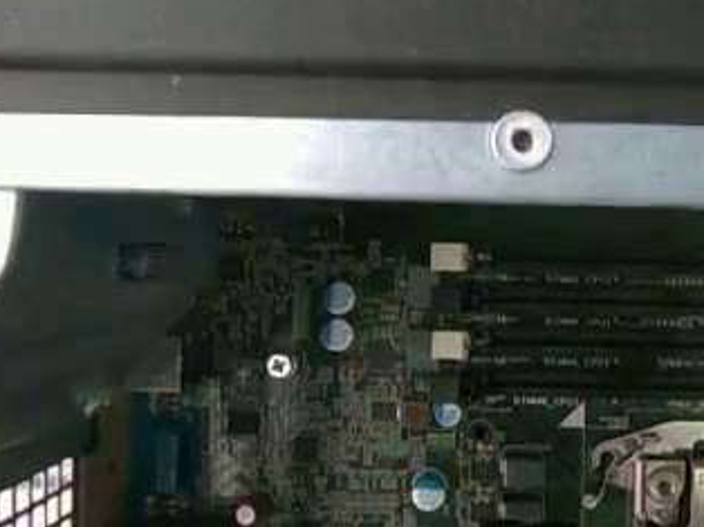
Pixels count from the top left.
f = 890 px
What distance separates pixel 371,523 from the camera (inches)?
Looks like 8.8 in.
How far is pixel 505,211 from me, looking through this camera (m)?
Roughly 0.217 m from the viewpoint.
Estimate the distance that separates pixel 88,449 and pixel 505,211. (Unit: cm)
Approximately 10.8 cm.
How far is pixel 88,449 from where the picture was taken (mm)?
Somewhere near 198 mm.
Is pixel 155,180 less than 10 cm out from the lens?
yep
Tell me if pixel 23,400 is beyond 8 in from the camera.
nope
